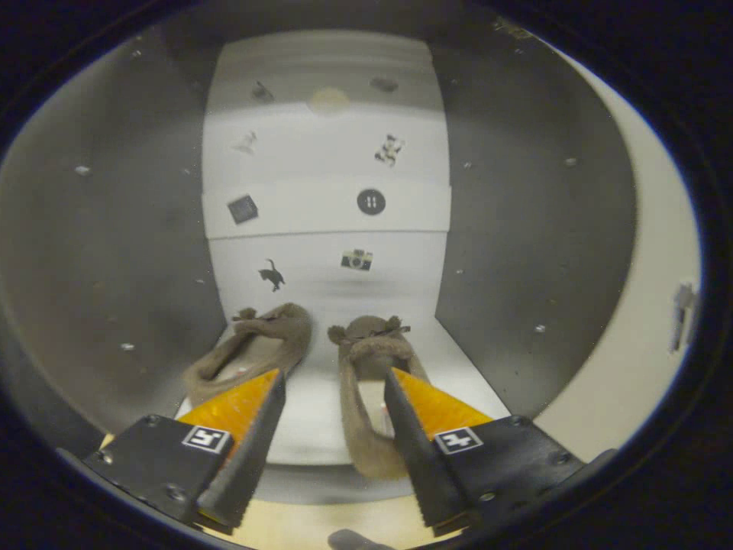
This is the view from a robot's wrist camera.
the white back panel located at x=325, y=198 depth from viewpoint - 30 cm.
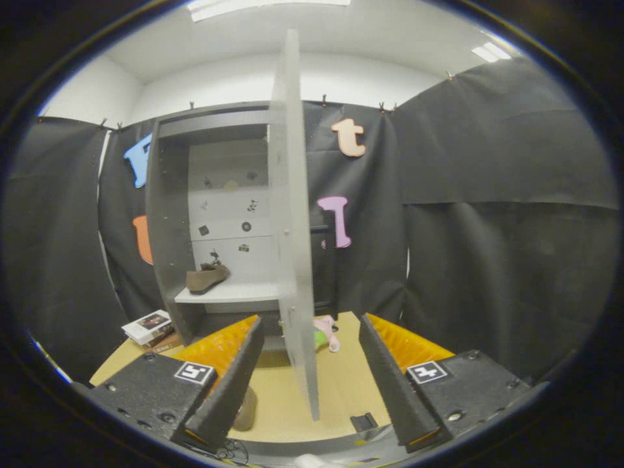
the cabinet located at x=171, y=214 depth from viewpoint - 56 cm.
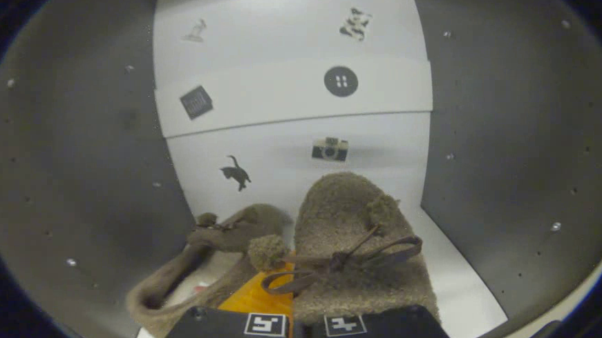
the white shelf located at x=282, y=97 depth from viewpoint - 24 cm.
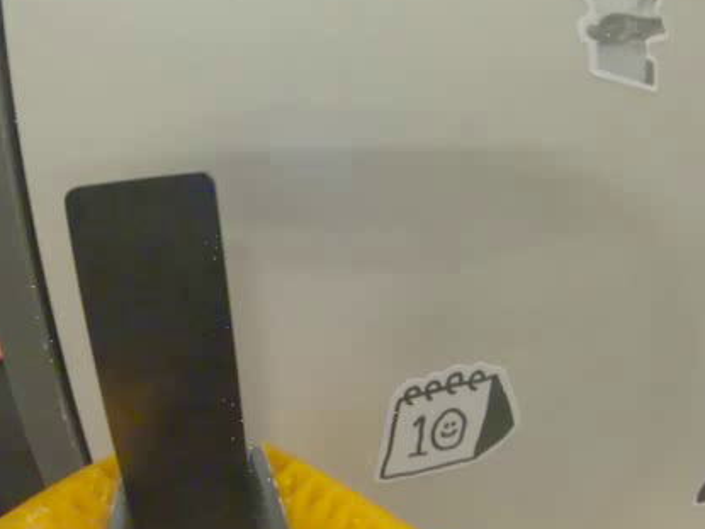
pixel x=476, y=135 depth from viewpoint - 15 cm.
